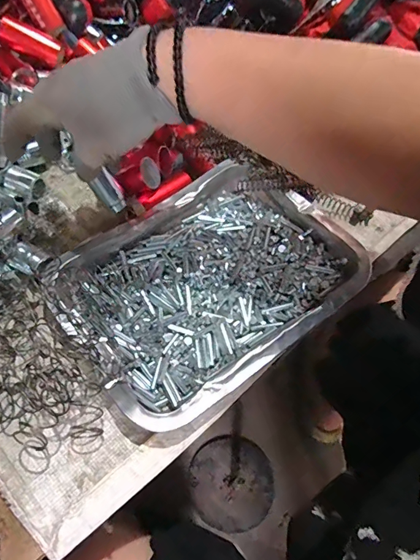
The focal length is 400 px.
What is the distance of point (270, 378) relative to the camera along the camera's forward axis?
3.132 feet

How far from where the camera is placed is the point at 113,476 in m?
0.28

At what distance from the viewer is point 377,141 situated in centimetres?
25.6

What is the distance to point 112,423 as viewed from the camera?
30.2cm

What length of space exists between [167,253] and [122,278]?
0.163 ft

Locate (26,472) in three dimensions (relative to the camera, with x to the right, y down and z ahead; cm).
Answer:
(-13.5, 14.3, 27.7)

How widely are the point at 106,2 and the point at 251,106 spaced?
381mm

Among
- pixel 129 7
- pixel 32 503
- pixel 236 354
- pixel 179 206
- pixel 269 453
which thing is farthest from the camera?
pixel 269 453

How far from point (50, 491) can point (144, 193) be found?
279mm

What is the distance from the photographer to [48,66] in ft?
1.43

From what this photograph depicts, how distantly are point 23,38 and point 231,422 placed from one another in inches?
29.90

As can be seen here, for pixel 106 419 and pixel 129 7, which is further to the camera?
pixel 129 7

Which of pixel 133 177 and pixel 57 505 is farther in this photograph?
pixel 133 177

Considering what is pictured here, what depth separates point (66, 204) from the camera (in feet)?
1.38

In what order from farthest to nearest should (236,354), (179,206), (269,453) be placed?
(269,453) → (179,206) → (236,354)

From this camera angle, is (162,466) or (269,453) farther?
(269,453)

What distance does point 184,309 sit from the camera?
13.81 inches

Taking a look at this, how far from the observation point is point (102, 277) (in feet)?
1.19

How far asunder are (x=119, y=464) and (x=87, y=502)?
0.03m

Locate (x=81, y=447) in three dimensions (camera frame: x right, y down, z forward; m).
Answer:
(-0.098, 0.128, 0.291)

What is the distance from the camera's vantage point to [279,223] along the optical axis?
0.41 meters

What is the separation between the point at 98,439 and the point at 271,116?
26.0 centimetres

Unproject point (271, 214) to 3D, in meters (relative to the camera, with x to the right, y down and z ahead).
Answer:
(0.062, -0.065, 0.415)
